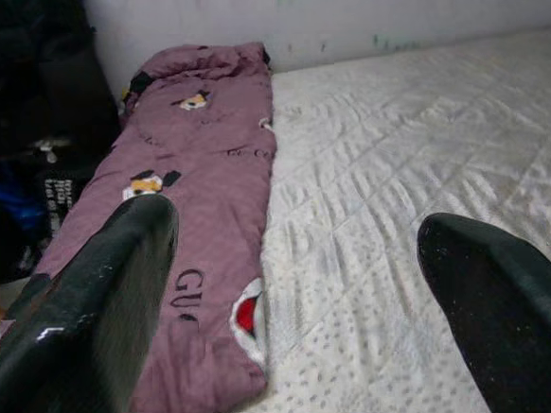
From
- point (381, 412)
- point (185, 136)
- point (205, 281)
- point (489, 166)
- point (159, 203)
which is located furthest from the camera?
point (185, 136)

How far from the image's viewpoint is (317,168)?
2.622 feet

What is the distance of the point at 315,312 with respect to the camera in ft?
1.68

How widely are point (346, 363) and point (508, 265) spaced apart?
1.373 feet

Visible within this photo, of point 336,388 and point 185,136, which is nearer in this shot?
point 336,388

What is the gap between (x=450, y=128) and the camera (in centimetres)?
84.6

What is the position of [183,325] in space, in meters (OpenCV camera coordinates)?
(-0.104, 0.135, 0.437)

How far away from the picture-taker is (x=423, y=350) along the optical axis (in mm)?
446

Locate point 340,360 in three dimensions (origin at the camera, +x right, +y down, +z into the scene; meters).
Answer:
(0.076, 0.181, 0.453)

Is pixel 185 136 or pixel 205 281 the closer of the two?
pixel 205 281

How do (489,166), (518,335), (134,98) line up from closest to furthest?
(518,335) → (489,166) → (134,98)

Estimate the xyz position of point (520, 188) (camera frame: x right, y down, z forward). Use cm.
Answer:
(41.1, -3.0, 64.5)

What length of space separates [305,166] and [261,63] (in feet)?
1.95

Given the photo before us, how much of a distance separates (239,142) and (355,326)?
54.0 centimetres

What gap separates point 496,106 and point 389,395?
2.505 ft

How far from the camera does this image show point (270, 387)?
441mm

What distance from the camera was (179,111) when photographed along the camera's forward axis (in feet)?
3.65

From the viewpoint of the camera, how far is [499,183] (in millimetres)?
663

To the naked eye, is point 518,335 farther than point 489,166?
No

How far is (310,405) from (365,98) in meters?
0.84

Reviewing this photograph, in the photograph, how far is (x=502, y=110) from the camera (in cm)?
87.9

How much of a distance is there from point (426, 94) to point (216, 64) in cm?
67.3

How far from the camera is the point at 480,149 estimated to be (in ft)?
2.48
